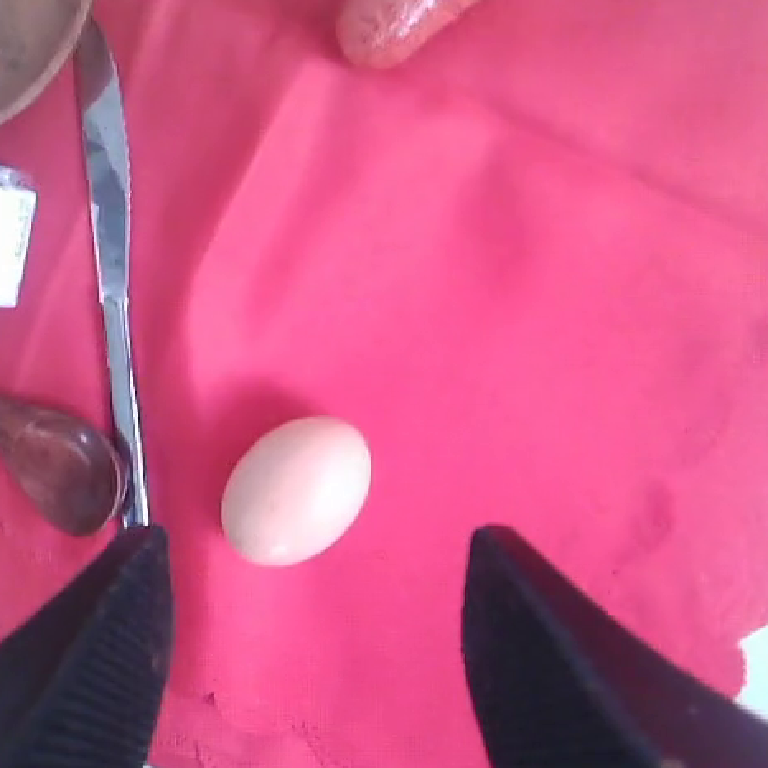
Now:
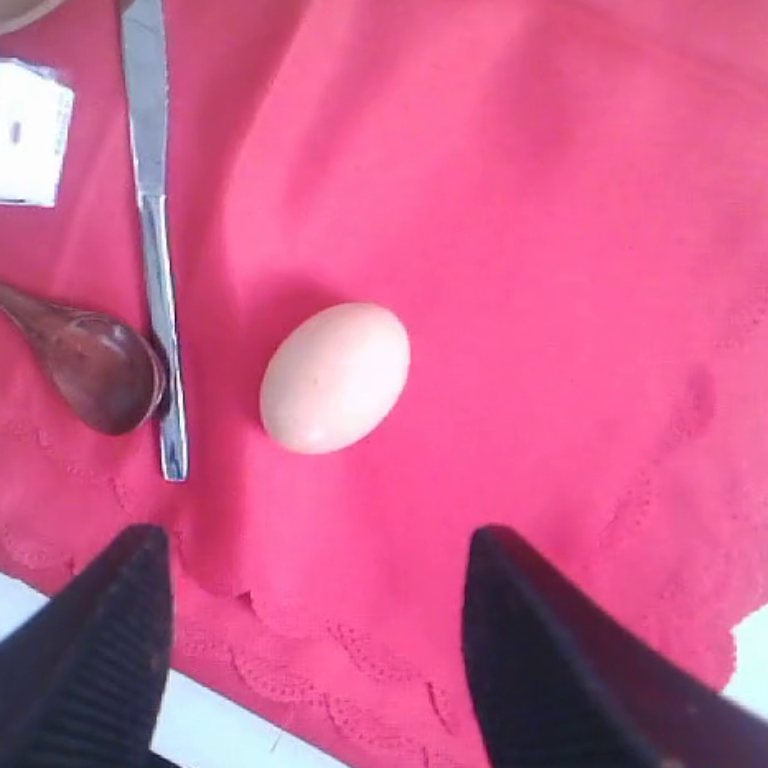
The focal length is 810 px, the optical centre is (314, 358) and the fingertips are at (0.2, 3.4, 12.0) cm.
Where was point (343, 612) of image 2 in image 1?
[307, 711]
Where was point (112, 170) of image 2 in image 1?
[78, 263]
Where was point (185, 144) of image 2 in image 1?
[148, 247]
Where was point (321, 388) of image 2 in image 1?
[282, 501]
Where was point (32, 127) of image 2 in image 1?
out of view
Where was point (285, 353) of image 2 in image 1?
[248, 465]
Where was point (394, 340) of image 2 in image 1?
[355, 456]
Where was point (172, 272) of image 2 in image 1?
[135, 373]
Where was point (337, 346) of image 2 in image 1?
[298, 461]
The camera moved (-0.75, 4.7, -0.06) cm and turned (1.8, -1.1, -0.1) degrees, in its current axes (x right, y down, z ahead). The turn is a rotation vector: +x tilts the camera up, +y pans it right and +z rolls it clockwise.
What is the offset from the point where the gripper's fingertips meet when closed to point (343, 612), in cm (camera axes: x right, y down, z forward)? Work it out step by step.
In image 1: (307, 711)
Lens distortion: small
With the camera's turn undone = (307, 711) rotated by (-1.8, 1.1, 0.1) degrees = (322, 742)
Shift in y = 742 - 612 = 130 px
Pixels from centre = 742 - 358 = 384 px
Depth = (focal length * move down - pixels from centre * move ahead) / shift = (810 * 4.7 - 384 * (-0.06)) / 130 = (3807 - (-23.04)) / 130 = 3830.04 / 130 = 29.5 cm
Right of the camera = (x - centre x) * depth / focal length = (343 - 314) * 29.5 / 810 = 1.1 cm
Down from the camera = (y - centre y) * depth / focal length = (612 - 358) * 29.5 / 810 = 9.3 cm
Offset = (right, down, depth) - fingertips = (1.1, 9.3, 29.5) - (0.2, 3.4, 12.0) = (0.9, 5.9, 17.5) cm
Would the fingertips close on that exact spot? no
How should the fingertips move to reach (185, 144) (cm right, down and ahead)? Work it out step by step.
In image 1: (148, 247)
Lens distortion: small
With the camera's turn undone = (148, 247) rotated by (-1.8, 1.1, 0.1) degrees = (165, 273)
Shift in y = 273 - 144 = 129 px
Pixels from centre = 273 - 358 = -85 px
Depth = (focal length * move down - pixels from centre * move ahead) / shift = (810 * 4.7 - (-85) * (-0.06)) / 129 = (3807 - 5.1) / 129 = 3801.9 / 129 = 29.5 cm
Right of the camera = (x - centre x) * depth / focal length = (185 - 314) * 29.5 / 810 = -4.7 cm
Down from the camera = (y - centre y) * depth / focal length = (144 - 358) * 29.5 / 810 = -7.8 cm
Offset = (right, down, depth) - fingertips = (-4.7, -7.8, 29.5) - (0.2, 3.4, 12.0) = (-4.9, -11.2, 17.5) cm
Would the fingertips close on that exact spot? no
